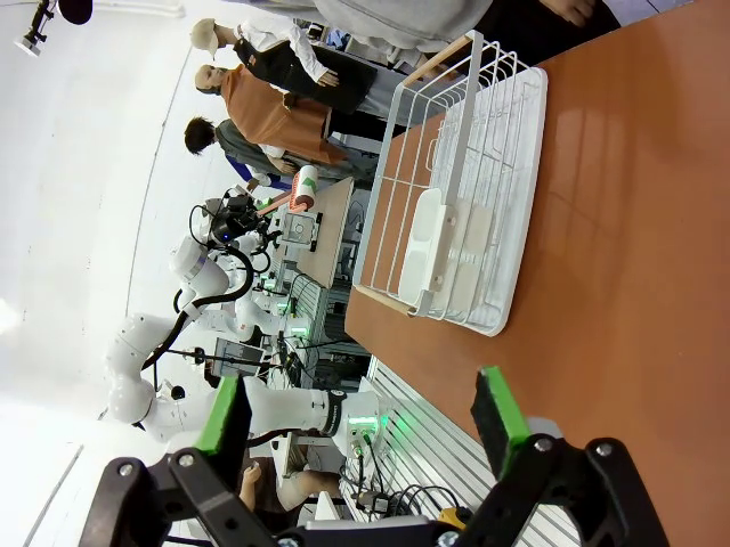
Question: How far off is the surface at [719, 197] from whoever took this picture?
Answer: 0.29 m

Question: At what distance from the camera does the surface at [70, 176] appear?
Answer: 2.94 m

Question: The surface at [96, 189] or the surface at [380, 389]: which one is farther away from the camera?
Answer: the surface at [96, 189]

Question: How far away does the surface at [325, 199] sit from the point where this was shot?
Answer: 2.17 m

